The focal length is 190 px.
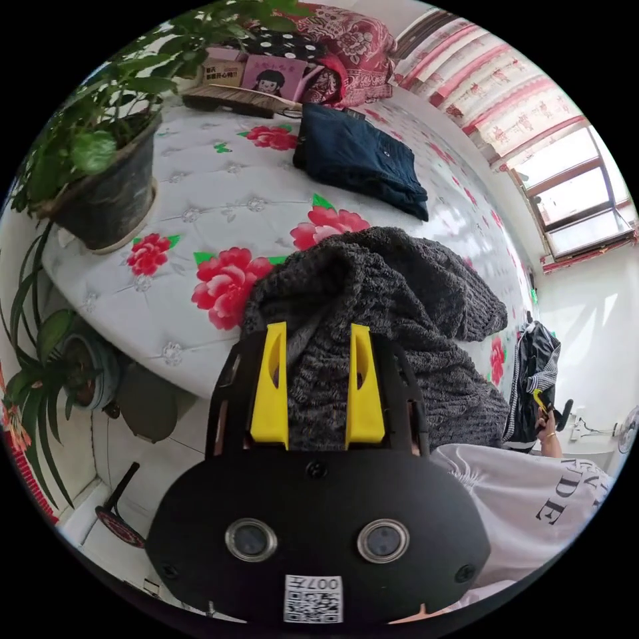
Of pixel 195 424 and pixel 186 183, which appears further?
pixel 195 424

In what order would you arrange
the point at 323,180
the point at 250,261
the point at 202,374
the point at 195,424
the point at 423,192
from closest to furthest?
the point at 202,374 → the point at 250,261 → the point at 323,180 → the point at 423,192 → the point at 195,424

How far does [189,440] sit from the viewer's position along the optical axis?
86.4 centimetres

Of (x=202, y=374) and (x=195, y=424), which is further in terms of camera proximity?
(x=195, y=424)

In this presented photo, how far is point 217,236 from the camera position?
0.919 ft

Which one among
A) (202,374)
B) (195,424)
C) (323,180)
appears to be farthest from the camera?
(195,424)

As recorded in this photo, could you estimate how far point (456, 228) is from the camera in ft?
2.044

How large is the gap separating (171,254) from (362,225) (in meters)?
0.402

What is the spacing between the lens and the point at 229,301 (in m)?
0.273

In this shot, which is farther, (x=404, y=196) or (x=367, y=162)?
(x=404, y=196)

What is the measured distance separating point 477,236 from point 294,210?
1.013 metres

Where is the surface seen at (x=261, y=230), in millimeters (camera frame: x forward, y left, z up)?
(311, 112, 173)

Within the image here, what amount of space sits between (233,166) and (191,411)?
1.240 meters

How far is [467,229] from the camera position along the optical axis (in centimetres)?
68.6

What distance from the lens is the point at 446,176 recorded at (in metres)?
0.759

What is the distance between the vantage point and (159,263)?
0.234 metres

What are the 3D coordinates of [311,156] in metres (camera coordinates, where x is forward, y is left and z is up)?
(0.314, 0.023, 0.370)

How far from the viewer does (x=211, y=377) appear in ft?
0.809

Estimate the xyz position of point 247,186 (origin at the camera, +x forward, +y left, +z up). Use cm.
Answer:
(31.0, 15.5, 28.7)

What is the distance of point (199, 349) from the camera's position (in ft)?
0.797

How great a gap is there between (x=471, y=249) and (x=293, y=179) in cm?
80.8

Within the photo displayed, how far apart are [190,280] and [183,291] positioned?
0.021 metres

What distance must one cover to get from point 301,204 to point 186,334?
1.090 feet
